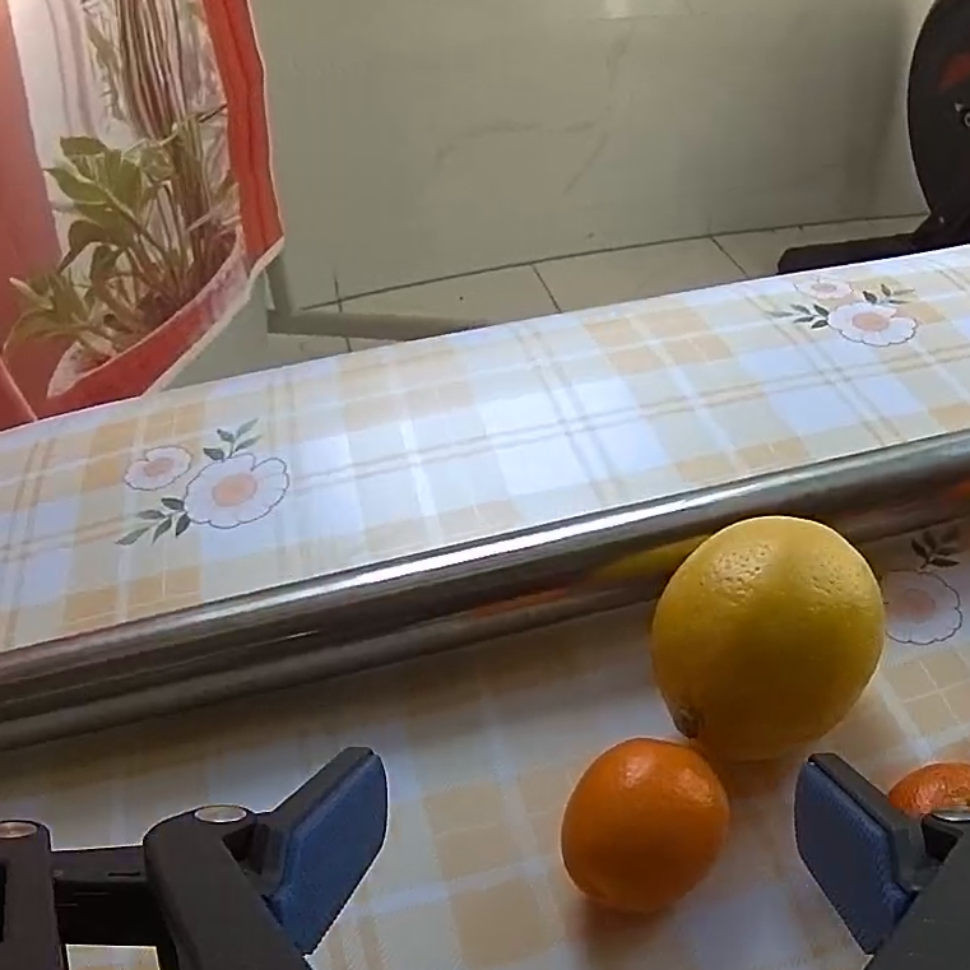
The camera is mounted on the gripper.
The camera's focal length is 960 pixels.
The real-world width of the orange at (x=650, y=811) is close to 0.04 m.
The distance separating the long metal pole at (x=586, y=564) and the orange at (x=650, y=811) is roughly 0.08 m.
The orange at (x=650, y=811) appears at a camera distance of 0.20 m.
